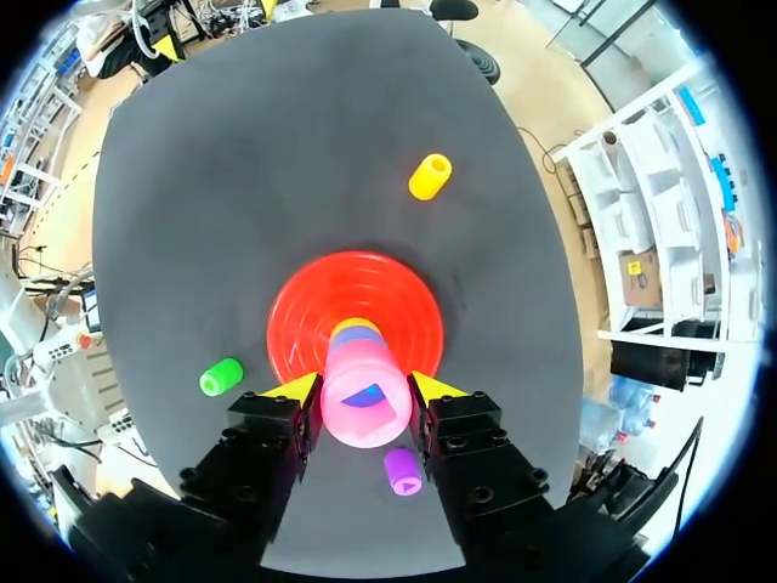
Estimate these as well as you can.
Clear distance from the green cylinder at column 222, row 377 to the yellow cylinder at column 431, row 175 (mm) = 252
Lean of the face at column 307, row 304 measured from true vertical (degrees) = 87
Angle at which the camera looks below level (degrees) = 82
